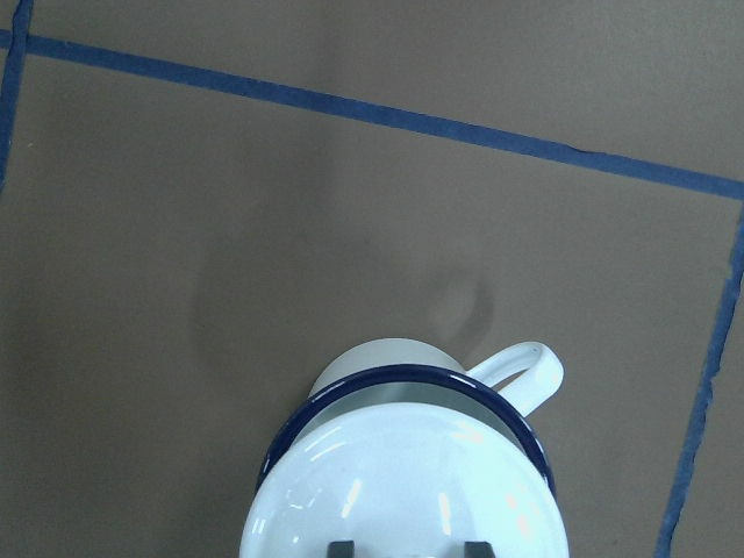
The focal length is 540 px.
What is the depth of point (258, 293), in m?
0.288
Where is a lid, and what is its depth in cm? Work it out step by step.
Pixel: (396, 479)
Edge pixels: (265, 480), (543, 480)
Apparent size = 543 - 265 = 278 px
Actual size ≈ 8.7 cm
Depth = focal length · actual size / apparent size = 540 · 8.7 / 278 = 16.9 cm
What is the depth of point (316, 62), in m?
0.279
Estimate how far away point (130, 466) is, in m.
0.295
